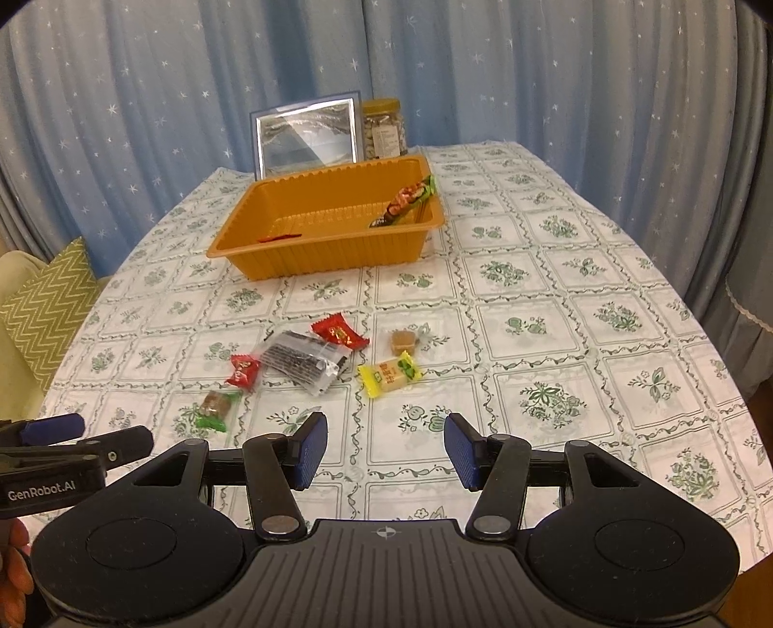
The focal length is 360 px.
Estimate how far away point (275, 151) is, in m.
0.595
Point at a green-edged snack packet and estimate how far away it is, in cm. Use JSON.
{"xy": [414, 194], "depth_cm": 38.9}
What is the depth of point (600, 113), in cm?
69.4
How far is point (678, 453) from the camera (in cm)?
19.5
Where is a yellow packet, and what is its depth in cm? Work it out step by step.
Pixel: (382, 378)
Endpoints: (364, 383), (415, 363)
Span in the image = √((415 − 364)² + (383 − 363)²) = 55 px
Physical span ≈ 4.6 cm
Depth = focal length × physical span / span in the image = 360 × 4.6 / 55 = 30.1 cm
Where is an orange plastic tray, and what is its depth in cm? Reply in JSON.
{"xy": [331, 206], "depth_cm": 52.8}
